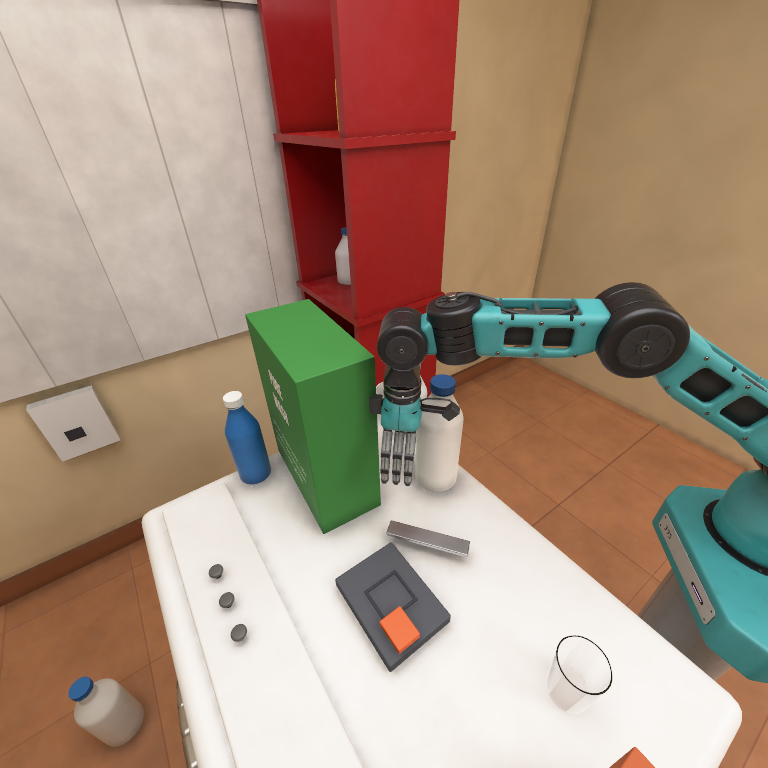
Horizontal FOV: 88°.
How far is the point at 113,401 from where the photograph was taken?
1.423 metres

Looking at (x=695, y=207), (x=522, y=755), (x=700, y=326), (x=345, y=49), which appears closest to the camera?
(x=522, y=755)

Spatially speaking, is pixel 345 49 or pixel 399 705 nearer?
pixel 399 705

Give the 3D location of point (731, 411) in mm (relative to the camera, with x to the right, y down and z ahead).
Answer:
(469, 37, 530)

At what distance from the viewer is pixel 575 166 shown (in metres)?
2.152

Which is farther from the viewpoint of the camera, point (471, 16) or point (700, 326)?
point (700, 326)

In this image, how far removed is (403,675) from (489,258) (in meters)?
2.109

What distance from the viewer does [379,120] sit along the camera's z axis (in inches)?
40.08

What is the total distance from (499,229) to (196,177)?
1.571 m

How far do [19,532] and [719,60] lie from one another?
3248mm

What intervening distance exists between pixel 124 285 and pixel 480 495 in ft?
4.075

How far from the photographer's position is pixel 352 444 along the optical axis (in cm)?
67.7

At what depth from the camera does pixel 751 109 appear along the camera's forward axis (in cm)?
154.2

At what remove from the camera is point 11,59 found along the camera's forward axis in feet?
3.005

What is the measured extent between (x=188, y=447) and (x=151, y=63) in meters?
1.314

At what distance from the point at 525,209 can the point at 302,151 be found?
142.3 cm

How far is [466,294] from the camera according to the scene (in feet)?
1.735

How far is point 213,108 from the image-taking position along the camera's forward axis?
46.30 inches

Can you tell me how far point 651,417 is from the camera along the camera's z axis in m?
2.293

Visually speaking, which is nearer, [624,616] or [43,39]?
[624,616]

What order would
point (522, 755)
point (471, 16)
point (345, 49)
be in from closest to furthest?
point (522, 755)
point (345, 49)
point (471, 16)

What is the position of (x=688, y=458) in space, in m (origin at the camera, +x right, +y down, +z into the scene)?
(1.588, 0.389, 2.050)

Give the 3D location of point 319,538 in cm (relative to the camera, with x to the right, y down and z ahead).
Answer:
(-12.4, 29.7, 75.4)
